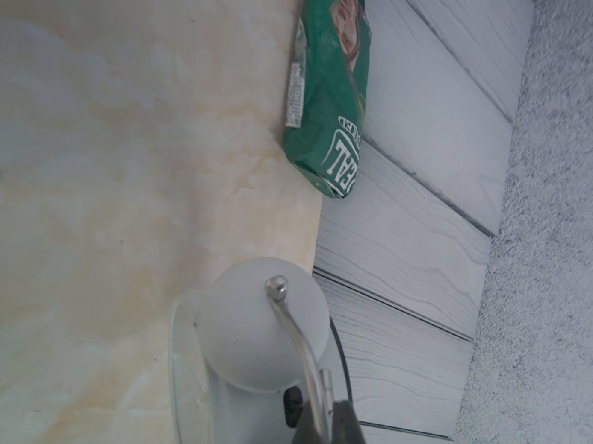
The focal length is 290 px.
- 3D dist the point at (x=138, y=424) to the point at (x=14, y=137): 17.8 cm
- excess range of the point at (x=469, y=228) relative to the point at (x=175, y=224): 20.8 cm
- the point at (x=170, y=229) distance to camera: 20.8 cm
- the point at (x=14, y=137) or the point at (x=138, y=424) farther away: The point at (x=138, y=424)
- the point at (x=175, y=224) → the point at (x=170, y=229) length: 0.5 cm
